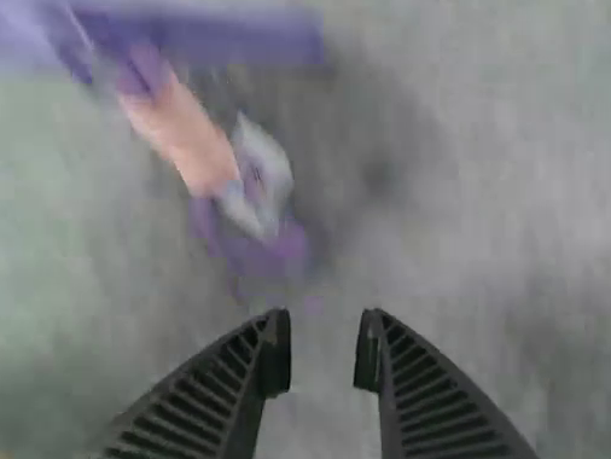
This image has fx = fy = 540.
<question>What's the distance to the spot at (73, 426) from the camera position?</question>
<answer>23.9cm</answer>
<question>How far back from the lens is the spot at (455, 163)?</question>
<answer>24.5cm</answer>
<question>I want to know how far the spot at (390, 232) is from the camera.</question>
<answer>24.0cm</answer>
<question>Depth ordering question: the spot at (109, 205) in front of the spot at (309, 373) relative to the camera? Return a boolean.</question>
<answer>false</answer>
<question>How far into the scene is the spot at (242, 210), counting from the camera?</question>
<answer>25.6cm</answer>
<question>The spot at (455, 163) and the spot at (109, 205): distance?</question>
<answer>16.6cm</answer>
